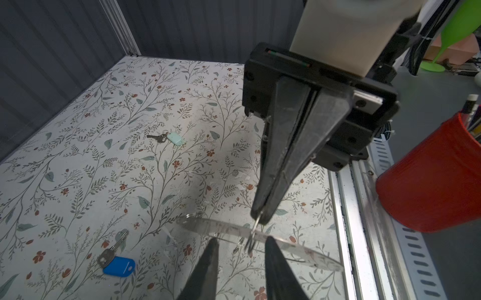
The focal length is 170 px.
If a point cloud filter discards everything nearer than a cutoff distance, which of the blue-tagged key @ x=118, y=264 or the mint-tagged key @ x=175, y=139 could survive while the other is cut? The mint-tagged key.
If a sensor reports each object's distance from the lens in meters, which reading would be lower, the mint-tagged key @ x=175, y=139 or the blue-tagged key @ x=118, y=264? The blue-tagged key.
